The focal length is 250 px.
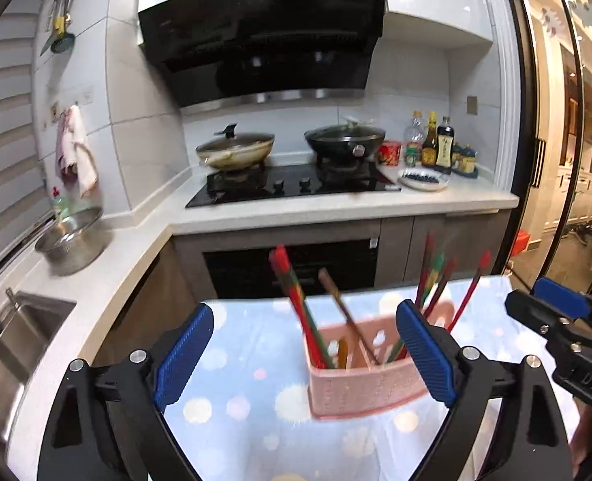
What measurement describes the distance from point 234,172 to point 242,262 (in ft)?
1.26

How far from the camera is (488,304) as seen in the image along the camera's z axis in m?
0.40

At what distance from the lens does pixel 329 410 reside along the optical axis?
0.26 meters

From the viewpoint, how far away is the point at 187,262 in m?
0.81

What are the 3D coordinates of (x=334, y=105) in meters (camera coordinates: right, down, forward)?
(0.187, -0.656, 1.084)

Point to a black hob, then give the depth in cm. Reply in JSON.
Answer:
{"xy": [294, 184], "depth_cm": 90.8}

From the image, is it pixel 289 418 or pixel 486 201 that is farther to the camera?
pixel 486 201

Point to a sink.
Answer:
[15, 334]

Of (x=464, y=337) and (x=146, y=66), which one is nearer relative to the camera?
(x=464, y=337)

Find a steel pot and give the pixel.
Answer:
[73, 239]

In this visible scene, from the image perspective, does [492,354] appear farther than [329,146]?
No

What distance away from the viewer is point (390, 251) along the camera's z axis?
821 mm

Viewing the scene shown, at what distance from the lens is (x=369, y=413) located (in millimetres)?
271

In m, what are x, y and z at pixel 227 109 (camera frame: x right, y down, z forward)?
(-0.340, -0.637, 1.070)

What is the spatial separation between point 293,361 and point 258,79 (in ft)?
3.49

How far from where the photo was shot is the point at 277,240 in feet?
2.55

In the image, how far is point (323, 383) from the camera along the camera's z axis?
8.37 inches

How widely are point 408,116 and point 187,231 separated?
118.4 centimetres

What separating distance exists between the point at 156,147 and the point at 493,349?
1223 mm

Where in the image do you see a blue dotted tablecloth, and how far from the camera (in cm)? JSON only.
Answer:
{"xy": [238, 428], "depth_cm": 26.7}

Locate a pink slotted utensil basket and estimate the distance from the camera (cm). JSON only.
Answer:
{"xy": [363, 387], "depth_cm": 22.3}

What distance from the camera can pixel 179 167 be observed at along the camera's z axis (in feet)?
3.59
